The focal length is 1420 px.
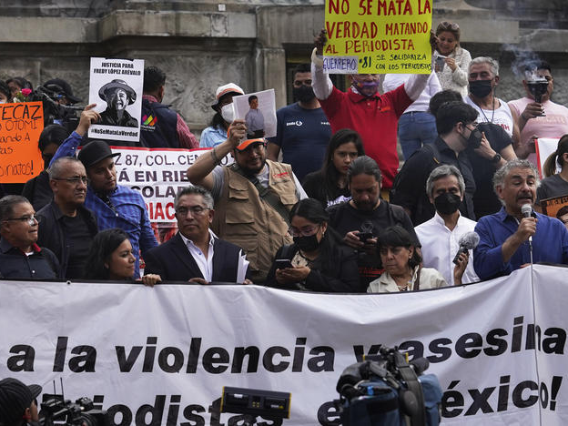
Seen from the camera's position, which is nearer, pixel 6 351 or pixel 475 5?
pixel 6 351

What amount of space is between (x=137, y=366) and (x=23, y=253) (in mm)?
1252

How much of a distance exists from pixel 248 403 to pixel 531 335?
1.68 meters

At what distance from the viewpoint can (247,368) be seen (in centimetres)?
807

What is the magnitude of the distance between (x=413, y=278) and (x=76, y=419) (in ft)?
9.77

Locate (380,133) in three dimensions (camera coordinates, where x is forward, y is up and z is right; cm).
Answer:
(1109, 62, 75)

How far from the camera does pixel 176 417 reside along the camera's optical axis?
7938mm

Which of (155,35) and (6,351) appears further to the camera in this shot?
(155,35)

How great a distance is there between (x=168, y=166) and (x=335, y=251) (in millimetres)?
2719

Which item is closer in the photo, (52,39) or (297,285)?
(297,285)

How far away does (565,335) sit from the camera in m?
8.16

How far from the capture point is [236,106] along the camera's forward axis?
1019 centimetres

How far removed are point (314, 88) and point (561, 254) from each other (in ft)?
9.62

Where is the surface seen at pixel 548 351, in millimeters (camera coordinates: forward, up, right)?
(8125, -794, 1512)

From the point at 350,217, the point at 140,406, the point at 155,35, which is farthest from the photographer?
the point at 155,35

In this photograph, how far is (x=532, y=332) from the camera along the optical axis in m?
8.12

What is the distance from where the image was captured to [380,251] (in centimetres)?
885

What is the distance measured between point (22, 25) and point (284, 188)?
5520 mm

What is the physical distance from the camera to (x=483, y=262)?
8475 millimetres

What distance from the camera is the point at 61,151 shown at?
397 inches

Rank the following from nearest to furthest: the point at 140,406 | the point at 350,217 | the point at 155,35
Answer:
the point at 140,406, the point at 350,217, the point at 155,35

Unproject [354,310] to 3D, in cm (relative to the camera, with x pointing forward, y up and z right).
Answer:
(824, -57, 41)

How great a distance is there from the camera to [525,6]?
1630cm
